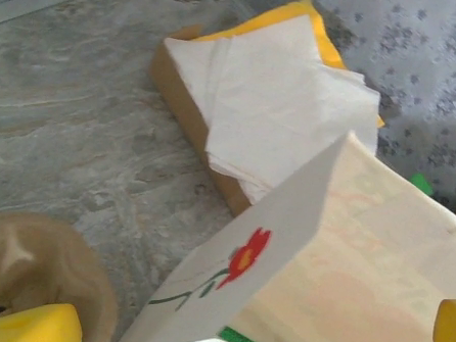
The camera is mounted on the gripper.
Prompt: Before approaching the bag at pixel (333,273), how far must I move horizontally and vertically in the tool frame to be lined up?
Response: right by 5.5 cm and down by 10.7 cm

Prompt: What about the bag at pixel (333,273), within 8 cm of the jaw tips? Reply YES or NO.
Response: NO

